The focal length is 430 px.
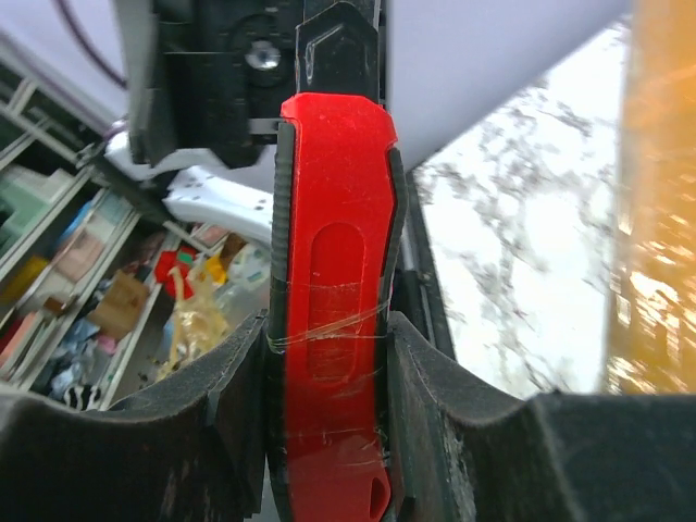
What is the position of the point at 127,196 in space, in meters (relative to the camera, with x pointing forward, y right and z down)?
(0.525, -0.278, -0.084)

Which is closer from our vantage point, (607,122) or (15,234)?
(607,122)

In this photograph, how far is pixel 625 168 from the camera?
250mm

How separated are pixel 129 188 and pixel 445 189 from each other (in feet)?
1.392

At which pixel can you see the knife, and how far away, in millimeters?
[332, 317], 104 millimeters

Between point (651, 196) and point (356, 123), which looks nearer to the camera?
point (356, 123)

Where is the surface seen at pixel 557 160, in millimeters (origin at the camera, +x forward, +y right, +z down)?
(500, 243, -123)

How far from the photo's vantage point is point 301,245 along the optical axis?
9.9 centimetres

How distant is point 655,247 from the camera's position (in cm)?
21.1

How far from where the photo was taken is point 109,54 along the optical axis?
2.100ft

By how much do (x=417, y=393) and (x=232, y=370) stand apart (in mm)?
39

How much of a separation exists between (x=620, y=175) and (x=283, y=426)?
24.6cm

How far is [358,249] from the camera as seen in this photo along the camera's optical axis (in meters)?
0.101

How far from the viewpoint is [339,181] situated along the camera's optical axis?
0.097 metres

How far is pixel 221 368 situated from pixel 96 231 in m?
2.585

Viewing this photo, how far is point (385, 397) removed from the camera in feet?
0.368

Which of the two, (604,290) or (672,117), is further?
(604,290)

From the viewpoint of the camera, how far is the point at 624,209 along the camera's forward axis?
0.235 meters
